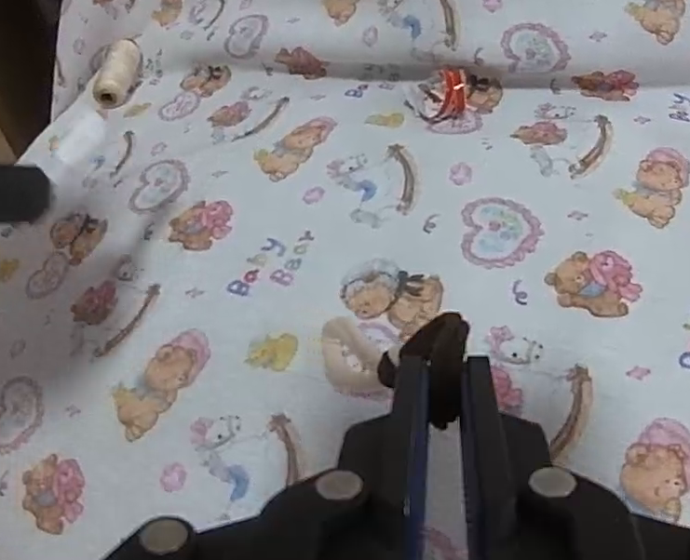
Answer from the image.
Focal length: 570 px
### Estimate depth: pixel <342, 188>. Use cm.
Its depth is about 24.5 centimetres.

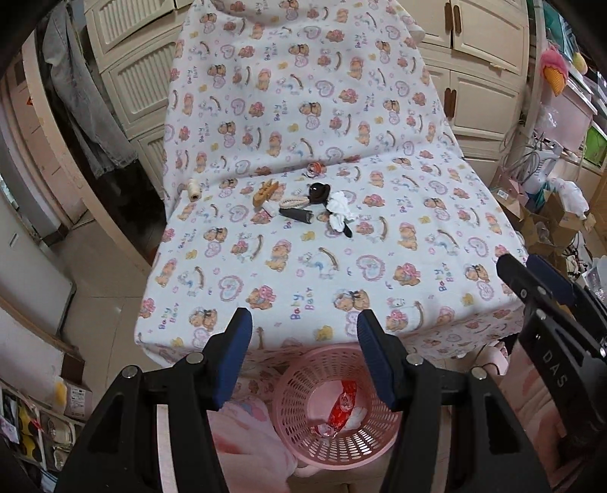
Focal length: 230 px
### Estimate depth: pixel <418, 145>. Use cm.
Its depth is about 40.5 centimetres.

